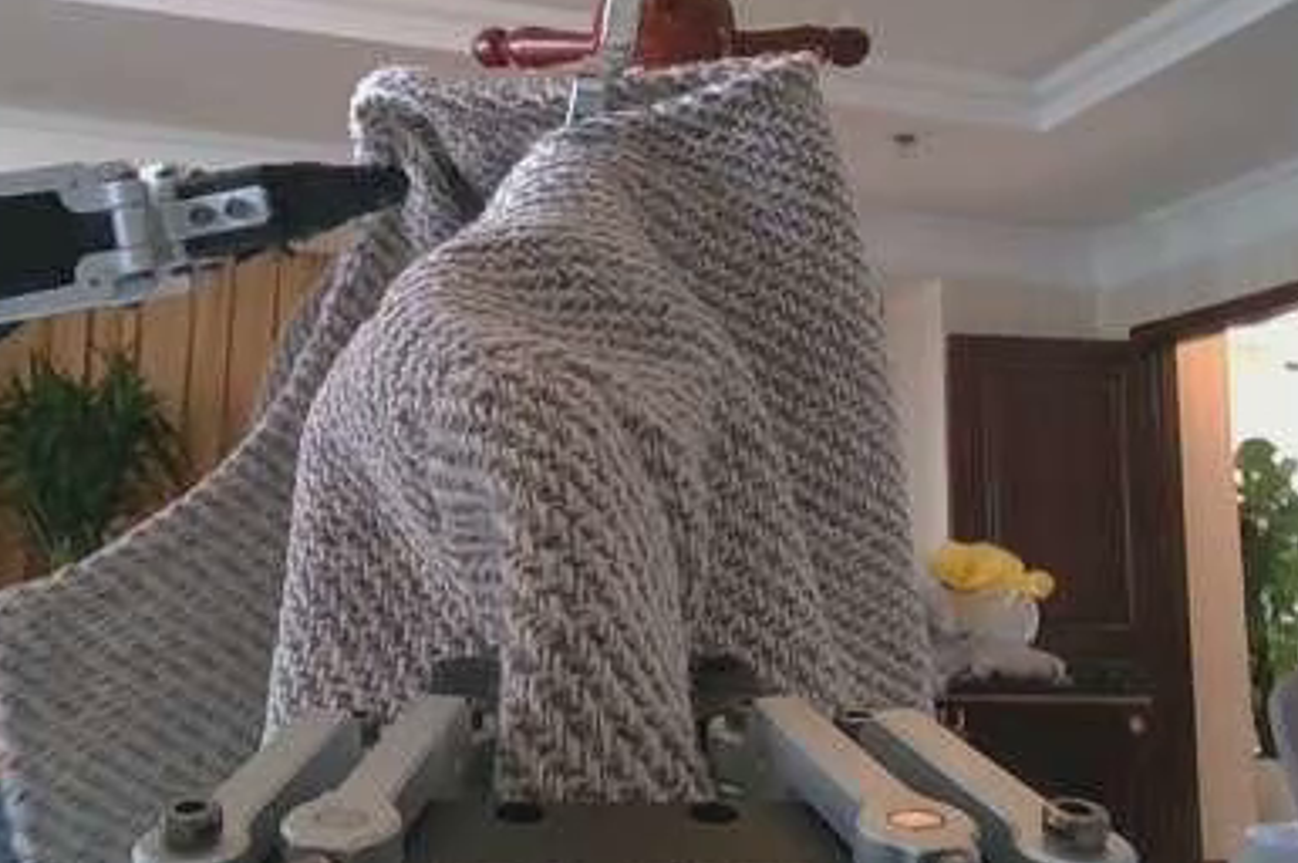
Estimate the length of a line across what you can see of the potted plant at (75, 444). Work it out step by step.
Real size ≈ 62.3 cm
Edges: (0, 505), (151, 385)
Size in pixels = √((151 − 0)² + (505 − 385)²) = 193 px
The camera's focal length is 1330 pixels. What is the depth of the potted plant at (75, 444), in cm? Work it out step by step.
Depth = focal length × real size / size in pixels = 1330 × 62.3 / 193 = 429.3 cm
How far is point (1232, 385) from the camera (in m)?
5.01
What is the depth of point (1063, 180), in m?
4.67
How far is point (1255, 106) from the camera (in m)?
3.94
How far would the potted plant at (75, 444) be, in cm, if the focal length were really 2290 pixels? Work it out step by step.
Depth = focal length × real size / size in pixels = 2290 × 62.3 / 193 = 739.2 cm
